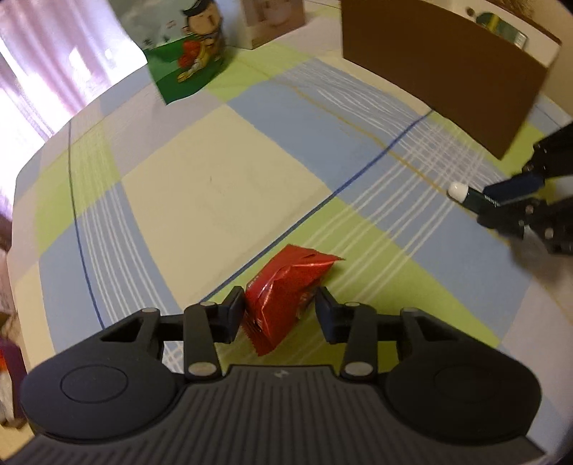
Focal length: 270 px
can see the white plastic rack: 0
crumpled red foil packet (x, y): <282, 297>
